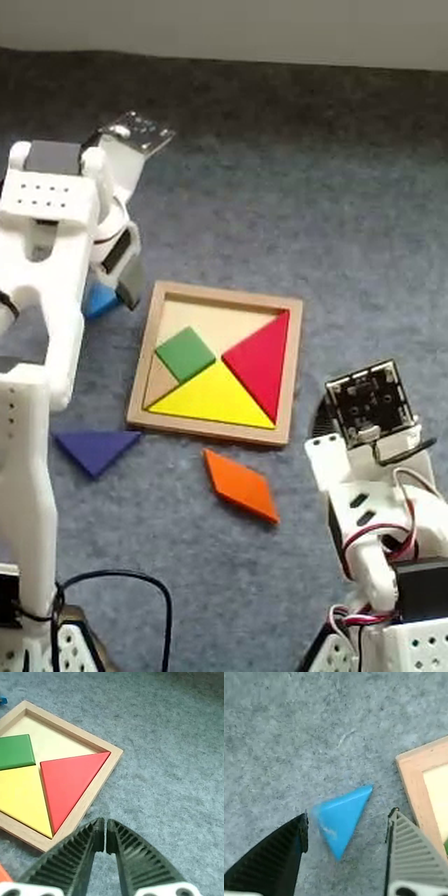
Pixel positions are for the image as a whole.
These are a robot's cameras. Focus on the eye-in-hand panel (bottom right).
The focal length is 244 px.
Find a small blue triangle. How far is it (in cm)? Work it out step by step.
Pixel: (340, 818)
Opposite edges: (317, 805), (357, 823)
Span in the image = √((357 - 317)² + (823 - 805)²) = 44 px
True span ≈ 2.4 cm
Distance from the camera = focal length · true span / span in the image = 244 · 2.4 / 44 = 13.3 cm
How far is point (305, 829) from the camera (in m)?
0.123
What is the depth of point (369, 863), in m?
0.151
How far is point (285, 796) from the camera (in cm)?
13.7
